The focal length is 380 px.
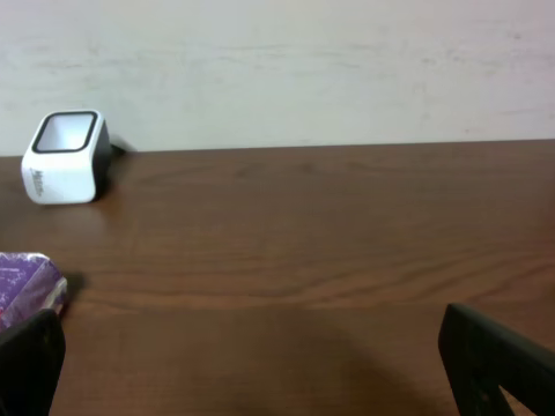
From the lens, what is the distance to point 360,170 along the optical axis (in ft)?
1.788

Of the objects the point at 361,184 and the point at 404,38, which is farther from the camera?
the point at 404,38

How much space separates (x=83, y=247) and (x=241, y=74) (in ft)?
1.089

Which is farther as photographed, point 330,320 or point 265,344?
point 330,320

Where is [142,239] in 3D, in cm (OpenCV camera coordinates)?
(-14.8, 3.5, 40.2)

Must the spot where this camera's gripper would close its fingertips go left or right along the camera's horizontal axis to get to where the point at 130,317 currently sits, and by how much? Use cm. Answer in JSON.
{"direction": "left", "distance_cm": 11.7}

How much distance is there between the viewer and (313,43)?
0.541m

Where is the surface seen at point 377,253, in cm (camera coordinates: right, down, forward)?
(9.9, 4.6, 38.6)

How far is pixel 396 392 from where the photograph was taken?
259 mm

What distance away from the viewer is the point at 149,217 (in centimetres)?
43.8

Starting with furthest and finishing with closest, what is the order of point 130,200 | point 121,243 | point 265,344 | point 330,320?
point 130,200 → point 121,243 → point 330,320 → point 265,344

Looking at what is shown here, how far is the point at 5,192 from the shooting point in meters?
0.489

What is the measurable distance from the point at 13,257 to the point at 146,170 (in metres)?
0.280

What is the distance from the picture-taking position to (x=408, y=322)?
1.019 ft

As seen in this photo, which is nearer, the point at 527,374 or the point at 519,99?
the point at 527,374

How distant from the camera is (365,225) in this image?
0.428m

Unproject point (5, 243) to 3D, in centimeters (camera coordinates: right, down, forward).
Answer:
(-30.5, 4.0, 39.2)

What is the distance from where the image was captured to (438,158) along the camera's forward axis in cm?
58.0

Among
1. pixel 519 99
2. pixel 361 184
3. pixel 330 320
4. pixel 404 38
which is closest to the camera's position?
pixel 330 320

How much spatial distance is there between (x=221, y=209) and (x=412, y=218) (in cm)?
22.2

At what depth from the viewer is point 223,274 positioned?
35.6 centimetres

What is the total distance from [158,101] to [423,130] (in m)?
0.425

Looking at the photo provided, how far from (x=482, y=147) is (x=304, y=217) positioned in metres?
0.358

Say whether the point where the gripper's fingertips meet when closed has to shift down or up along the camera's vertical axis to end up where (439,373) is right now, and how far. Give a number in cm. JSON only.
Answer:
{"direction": "down", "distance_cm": 8.2}

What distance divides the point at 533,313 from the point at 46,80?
0.655 m

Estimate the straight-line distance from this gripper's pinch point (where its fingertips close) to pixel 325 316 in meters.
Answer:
0.232

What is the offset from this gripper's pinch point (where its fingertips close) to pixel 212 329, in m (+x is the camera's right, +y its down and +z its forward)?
(-0.045, 0.064, 0.204)
